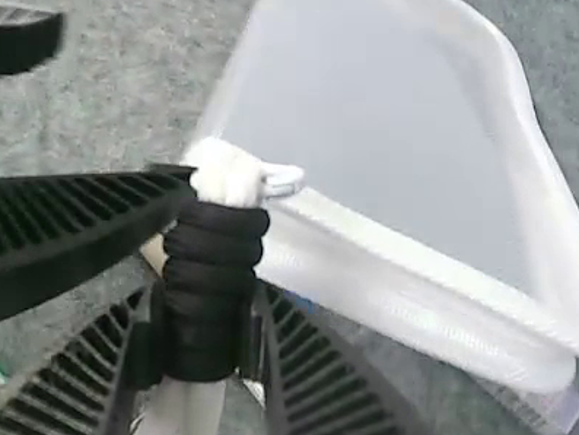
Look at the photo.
Question: If I'm looking through this camera, how far away is the pouch at (385, 101)? A rough figure will do.
Answer: around 29 cm

Question: The point at (193, 28) is how far from the camera? A rough figure will do.
Answer: around 31 cm

Question: quick check: the point at (80, 402) or the point at (235, 208) closer to cam?
Answer: the point at (80, 402)

Question: Say how far the point at (193, 118) is from the pouch at (385, 101). A rough figure will do.
Answer: around 8 cm

Question: From where this photo was taken, how far away is the point at (172, 114)? A rough figure will do.
Answer: around 29 cm

Question: Could you work out the distance between the point at (41, 70) and the point at (172, 114)? A rough figure will do.
Answer: around 7 cm

Question: How far is the point at (41, 70) from me, looking through this camera? A rough figure will do.
Answer: around 30 cm

